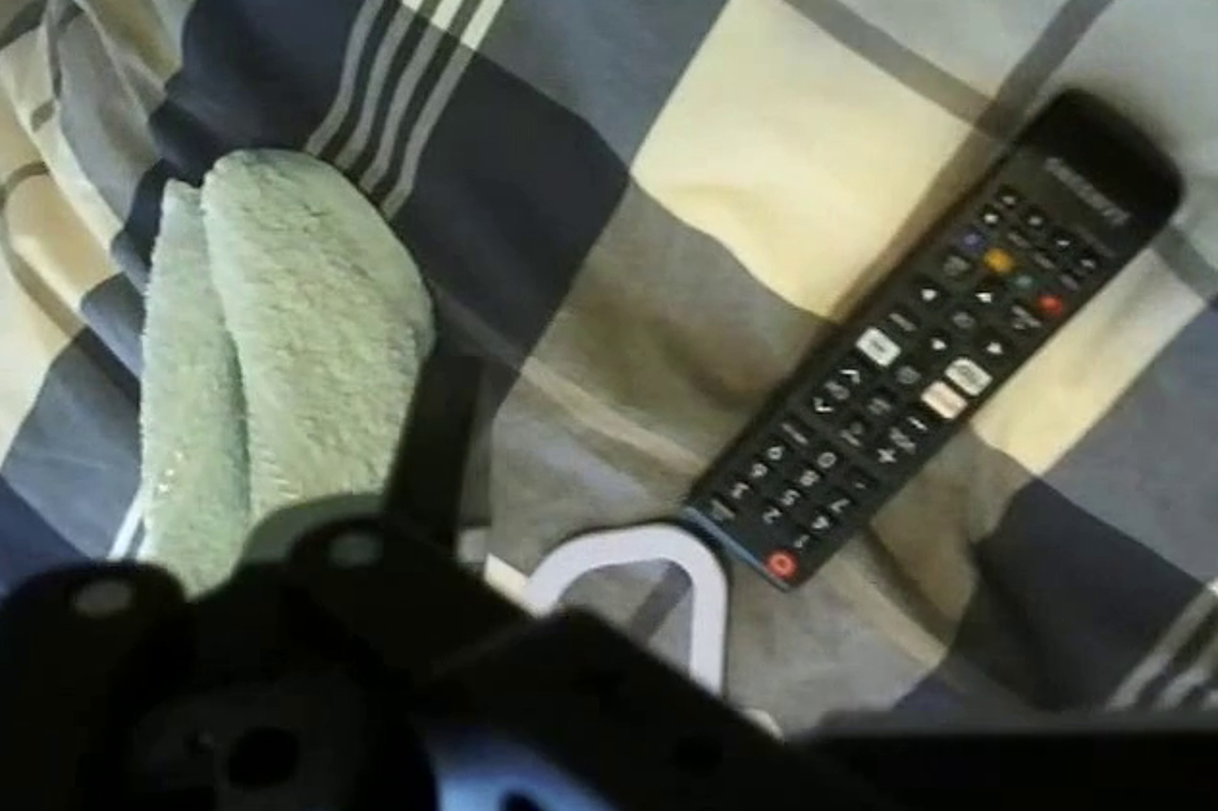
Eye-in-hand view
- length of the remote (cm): 17.4
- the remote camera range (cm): 38.4
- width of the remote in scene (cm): 4.3
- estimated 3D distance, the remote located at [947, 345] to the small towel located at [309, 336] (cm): 19.1
